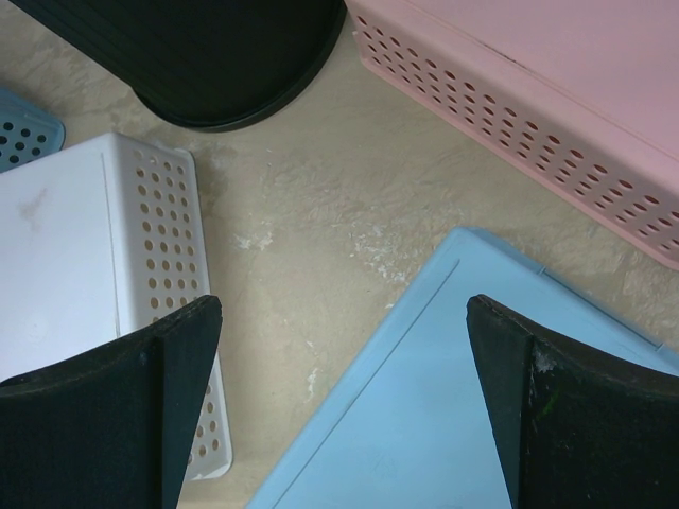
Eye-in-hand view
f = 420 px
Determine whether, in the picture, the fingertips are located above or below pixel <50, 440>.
Above.

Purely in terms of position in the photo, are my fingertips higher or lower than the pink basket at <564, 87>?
Lower.

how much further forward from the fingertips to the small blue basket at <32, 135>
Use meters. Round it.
About 0.28 m.

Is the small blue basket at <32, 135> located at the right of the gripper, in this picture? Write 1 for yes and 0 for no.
0

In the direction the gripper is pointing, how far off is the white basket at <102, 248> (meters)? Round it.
About 0.11 m.

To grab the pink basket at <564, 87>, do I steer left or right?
Right.

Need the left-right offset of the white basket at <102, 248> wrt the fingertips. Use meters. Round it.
Left 0.18 m.

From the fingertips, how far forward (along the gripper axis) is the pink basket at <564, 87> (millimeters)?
About 124 mm.

